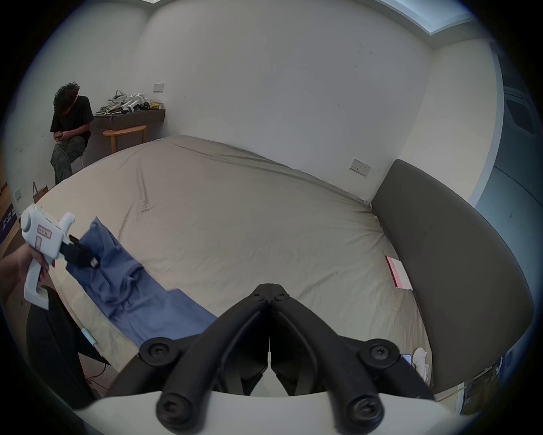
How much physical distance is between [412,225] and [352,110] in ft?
3.080

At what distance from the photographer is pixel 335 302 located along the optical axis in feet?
1.422

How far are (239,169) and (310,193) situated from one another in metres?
0.486

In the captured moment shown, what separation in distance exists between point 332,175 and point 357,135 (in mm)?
414

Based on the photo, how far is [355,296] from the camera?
46.8cm

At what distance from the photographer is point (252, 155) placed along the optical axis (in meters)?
1.270

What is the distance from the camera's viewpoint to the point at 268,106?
3.586ft

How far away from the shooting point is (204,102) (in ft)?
3.726

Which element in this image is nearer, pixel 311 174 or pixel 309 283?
pixel 309 283

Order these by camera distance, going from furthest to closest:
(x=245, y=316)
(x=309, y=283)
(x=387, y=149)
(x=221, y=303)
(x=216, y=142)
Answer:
(x=216, y=142) → (x=387, y=149) → (x=309, y=283) → (x=221, y=303) → (x=245, y=316)

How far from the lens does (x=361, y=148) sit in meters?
1.112

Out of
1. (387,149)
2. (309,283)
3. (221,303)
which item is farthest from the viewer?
(387,149)

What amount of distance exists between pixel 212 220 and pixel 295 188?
61.8 centimetres

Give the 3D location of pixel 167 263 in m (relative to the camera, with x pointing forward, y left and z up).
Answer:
(0.370, 0.287, -0.126)

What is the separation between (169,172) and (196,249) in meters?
0.540

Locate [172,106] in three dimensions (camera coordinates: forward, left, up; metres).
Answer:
(1.185, 1.026, 1.143)

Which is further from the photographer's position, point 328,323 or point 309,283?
point 309,283

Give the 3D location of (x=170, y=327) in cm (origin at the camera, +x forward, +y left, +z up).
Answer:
(24.8, 22.0, -23.8)

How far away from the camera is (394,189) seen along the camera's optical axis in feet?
3.241

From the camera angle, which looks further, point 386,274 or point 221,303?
point 386,274

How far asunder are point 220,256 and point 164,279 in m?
0.178

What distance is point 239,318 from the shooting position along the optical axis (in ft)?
0.226

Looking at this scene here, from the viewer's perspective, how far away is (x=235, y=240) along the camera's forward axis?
0.523 m
